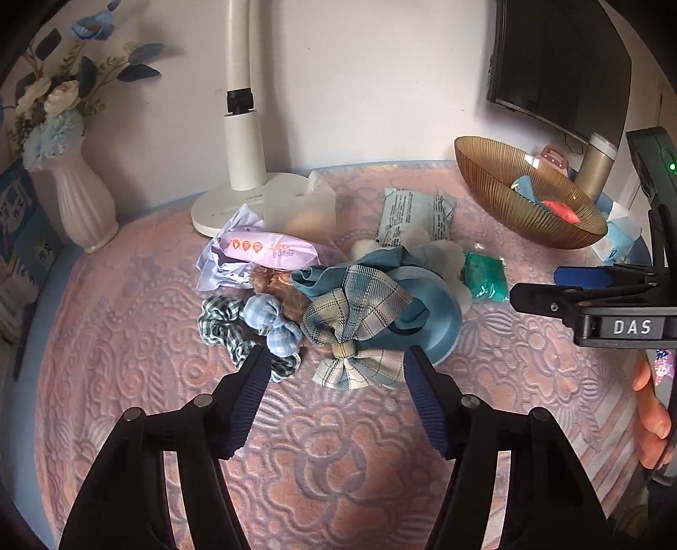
- camera range to the point at <386, 86> (centimeters): 32.1
- depth to the point at <474, 306> (centimeters): 20.5
- the point at <234, 74> depth (from camera) (centimeters): 20.9
- the point at <150, 329> z distance from camera (centimeters): 17.7
- the point at <495, 326> depth estimate (centimeters): 19.0
- closest to lens, the point at <177, 155> or the point at <346, 372>: point at <346, 372>
